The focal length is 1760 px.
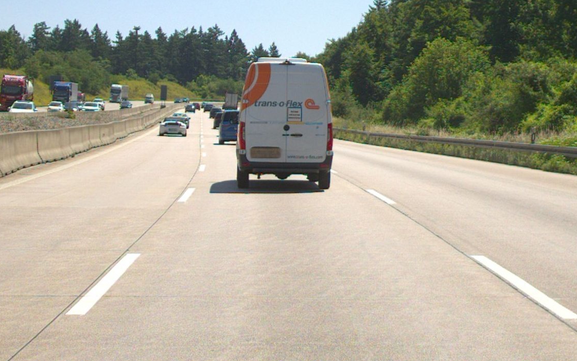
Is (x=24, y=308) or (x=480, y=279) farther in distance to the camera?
(x=480, y=279)

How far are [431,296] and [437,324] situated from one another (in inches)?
83.5

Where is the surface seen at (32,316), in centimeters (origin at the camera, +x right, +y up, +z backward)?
(-194, -103, -1343)

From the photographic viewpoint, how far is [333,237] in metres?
22.3

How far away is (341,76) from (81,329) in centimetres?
2227

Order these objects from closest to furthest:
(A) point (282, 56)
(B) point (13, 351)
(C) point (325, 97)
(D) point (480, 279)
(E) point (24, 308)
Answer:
(B) point (13, 351) → (E) point (24, 308) → (D) point (480, 279) → (C) point (325, 97) → (A) point (282, 56)

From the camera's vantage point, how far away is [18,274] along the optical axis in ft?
55.2

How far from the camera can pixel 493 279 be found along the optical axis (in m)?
16.7

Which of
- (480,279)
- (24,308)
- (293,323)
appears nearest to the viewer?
(293,323)

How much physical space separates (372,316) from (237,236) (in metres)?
8.90

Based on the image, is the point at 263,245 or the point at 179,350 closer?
the point at 179,350

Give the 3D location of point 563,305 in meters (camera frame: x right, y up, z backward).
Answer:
(2.30, -1.04, -14.77)

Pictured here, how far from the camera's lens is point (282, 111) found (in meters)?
34.5

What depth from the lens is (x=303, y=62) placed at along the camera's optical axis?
34.6 metres

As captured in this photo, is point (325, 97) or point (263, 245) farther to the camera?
point (325, 97)

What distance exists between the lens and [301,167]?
34509 mm

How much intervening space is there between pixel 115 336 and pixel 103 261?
20.0 ft

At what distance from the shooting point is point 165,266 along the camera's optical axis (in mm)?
17807

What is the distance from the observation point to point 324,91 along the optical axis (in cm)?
3458

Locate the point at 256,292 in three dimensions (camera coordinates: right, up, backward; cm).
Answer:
(-28, -97, -1540)

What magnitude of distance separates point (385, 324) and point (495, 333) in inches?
38.1

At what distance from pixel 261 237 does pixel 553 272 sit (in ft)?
18.5

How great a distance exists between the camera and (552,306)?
1437 centimetres
